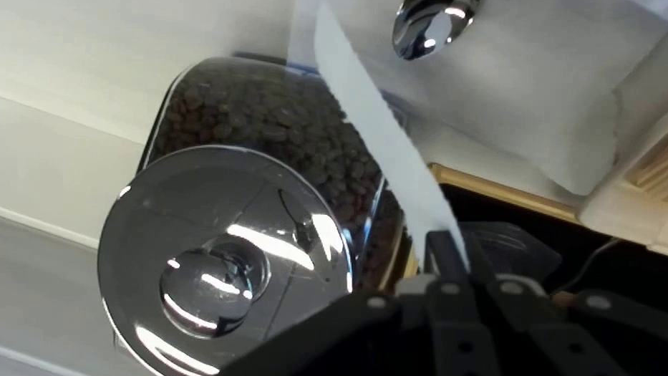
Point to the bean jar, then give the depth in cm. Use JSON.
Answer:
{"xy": [243, 227], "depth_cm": 25.3}

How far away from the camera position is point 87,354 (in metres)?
0.431

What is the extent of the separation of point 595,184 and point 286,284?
21.6 cm

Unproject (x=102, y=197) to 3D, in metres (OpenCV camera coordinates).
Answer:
(-0.213, 0.009, 0.492)

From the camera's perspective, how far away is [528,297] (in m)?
0.122

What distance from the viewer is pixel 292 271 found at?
25.6 centimetres

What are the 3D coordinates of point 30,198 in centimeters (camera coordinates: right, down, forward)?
(-27.3, 1.0, 48.5)

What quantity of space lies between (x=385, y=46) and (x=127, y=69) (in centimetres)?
22.0

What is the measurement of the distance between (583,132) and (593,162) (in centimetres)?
2.7

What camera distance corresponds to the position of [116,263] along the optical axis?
26.0cm

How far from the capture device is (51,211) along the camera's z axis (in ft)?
1.578

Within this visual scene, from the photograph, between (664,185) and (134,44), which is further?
(134,44)

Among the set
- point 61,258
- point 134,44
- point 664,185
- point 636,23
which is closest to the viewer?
point 636,23

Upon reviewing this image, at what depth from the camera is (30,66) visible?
0.463 meters

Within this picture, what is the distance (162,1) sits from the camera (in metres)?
0.343

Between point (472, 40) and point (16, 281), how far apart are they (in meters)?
0.416

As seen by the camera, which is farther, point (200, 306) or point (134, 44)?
point (134, 44)

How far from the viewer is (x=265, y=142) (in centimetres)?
27.5
